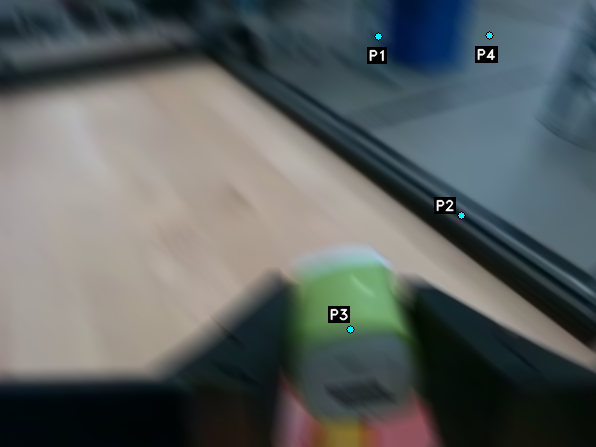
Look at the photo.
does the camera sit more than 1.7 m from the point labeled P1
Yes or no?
Yes
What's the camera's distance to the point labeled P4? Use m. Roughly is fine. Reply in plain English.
Looks like 3.88 m.
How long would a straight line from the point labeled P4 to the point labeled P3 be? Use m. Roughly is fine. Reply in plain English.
Best guess: 4.63 m.
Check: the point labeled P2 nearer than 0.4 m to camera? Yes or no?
Yes
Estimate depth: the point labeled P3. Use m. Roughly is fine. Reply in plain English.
The camera is 0.08 m from the point labeled P3.
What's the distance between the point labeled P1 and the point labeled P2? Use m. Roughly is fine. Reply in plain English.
approx 3.42 m
